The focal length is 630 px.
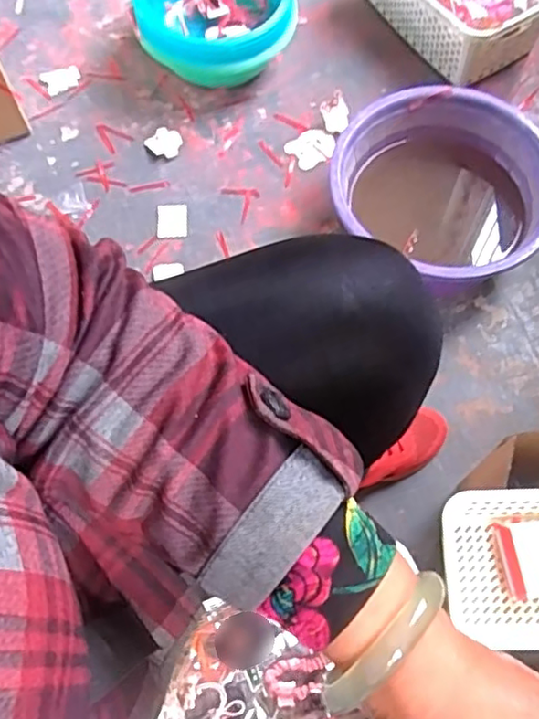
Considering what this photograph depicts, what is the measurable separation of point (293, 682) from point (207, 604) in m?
0.118

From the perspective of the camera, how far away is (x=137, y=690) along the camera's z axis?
1.074ft

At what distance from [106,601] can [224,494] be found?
0.129 metres

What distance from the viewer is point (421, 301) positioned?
1.097 feet

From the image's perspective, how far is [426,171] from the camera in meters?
0.914

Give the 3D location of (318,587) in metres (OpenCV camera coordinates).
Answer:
(0.020, 0.094, 0.249)

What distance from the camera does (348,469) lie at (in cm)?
27.5

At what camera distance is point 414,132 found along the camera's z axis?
91.0 cm

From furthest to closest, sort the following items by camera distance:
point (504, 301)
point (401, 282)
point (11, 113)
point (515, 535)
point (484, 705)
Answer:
point (11, 113) → point (504, 301) → point (515, 535) → point (401, 282) → point (484, 705)

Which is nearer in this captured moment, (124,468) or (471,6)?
(124,468)

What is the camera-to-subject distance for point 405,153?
0.918 meters

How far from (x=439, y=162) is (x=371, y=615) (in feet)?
2.579

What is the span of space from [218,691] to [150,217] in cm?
64.9

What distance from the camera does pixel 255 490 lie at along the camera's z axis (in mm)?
260

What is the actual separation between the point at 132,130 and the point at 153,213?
0.152m

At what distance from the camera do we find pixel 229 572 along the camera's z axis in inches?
10.29

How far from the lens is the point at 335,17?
42.51 inches

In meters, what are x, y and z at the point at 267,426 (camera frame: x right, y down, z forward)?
(-0.001, 0.030, 0.277)

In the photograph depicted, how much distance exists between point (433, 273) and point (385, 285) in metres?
0.468

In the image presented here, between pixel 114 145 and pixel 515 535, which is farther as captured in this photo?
pixel 114 145

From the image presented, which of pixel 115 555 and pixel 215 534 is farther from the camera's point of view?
pixel 115 555

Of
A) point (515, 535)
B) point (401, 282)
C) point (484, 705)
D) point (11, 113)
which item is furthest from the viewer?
point (11, 113)

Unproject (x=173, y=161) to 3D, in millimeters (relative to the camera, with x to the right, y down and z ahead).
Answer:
(-139, -284, 979)
